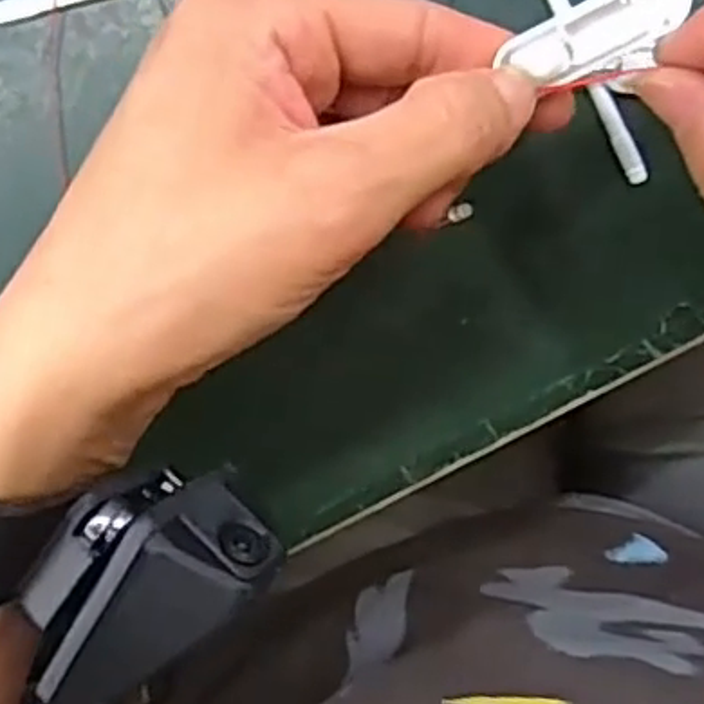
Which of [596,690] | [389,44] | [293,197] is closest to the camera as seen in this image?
[293,197]

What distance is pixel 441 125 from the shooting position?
0.659 ft

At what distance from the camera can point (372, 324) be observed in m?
0.295

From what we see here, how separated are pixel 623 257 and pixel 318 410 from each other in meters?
0.099

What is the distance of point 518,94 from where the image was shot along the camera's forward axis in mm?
221

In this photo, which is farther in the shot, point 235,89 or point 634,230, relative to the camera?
point 634,230

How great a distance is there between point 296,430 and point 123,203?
0.118 meters

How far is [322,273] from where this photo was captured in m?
0.200

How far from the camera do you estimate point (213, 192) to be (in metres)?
0.194

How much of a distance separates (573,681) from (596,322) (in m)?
0.101

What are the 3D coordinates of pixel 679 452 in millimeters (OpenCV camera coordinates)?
(146, 44, 452)

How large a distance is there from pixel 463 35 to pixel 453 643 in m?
0.200

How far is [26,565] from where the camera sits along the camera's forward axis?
0.232 metres

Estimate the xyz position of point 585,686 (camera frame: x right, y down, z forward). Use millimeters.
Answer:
(65, 93, 289)

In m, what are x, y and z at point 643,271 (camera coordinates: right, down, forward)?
(0.085, -0.023, 0.292)

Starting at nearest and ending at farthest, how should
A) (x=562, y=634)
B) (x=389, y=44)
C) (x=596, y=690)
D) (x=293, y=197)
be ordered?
(x=293, y=197) → (x=389, y=44) → (x=596, y=690) → (x=562, y=634)

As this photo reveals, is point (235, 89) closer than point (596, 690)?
Yes

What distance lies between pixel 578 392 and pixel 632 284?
0.035 meters

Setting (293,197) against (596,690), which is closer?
(293,197)

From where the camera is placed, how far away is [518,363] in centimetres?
29.8

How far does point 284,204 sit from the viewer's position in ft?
0.634

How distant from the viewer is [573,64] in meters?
0.222
